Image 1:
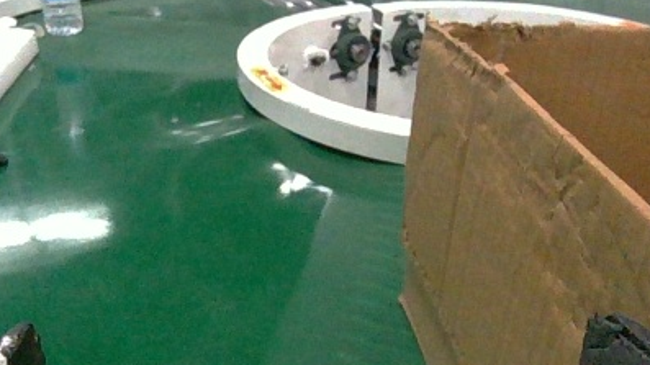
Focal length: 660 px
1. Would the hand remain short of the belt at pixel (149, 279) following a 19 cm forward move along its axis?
yes
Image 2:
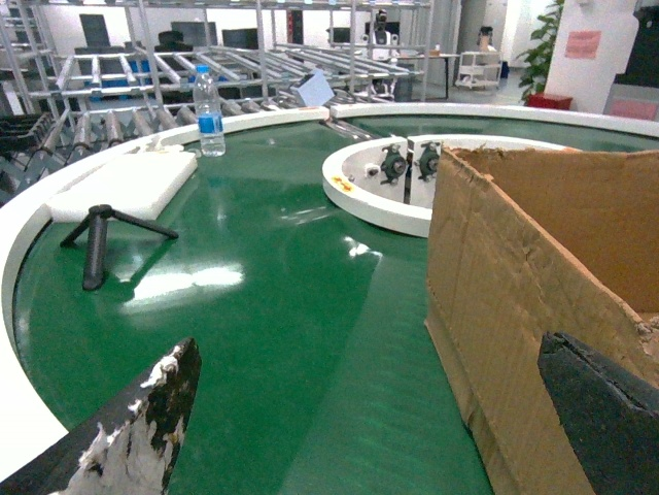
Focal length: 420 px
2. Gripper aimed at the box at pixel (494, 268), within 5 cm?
no
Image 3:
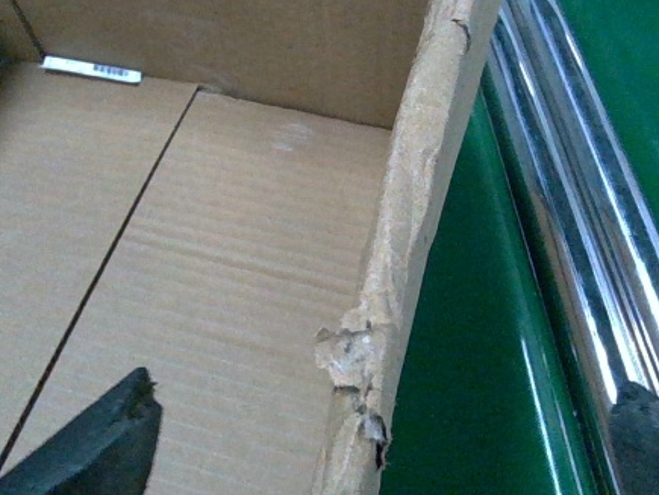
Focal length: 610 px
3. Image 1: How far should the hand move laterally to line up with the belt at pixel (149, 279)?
9.6 cm left
